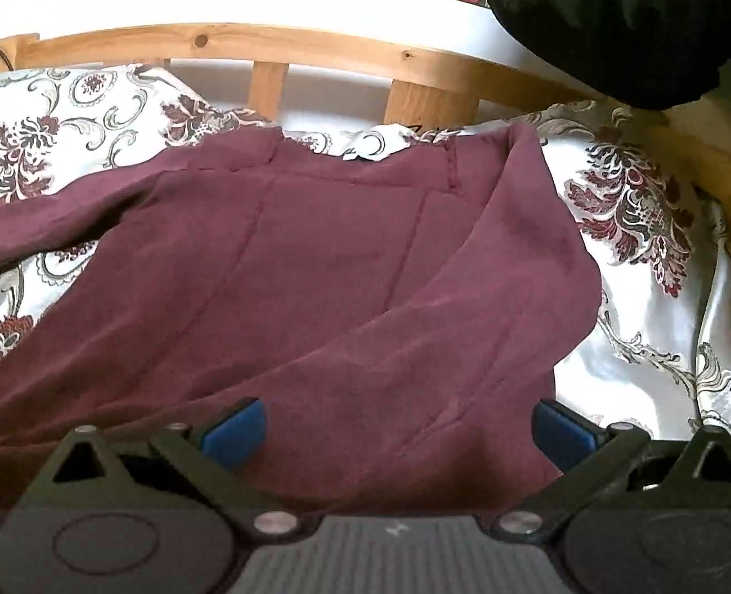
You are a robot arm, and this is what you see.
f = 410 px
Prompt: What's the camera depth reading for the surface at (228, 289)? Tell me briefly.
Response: Along the camera's viewing axis, the surface at (228, 289) is 28.3 centimetres out.

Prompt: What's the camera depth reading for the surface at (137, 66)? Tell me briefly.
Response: Along the camera's viewing axis, the surface at (137, 66) is 47.3 centimetres out.

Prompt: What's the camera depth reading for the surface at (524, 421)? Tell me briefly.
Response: Along the camera's viewing axis, the surface at (524, 421) is 20.3 centimetres out.

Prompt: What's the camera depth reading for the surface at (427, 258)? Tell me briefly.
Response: Along the camera's viewing axis, the surface at (427, 258) is 31.5 centimetres out.

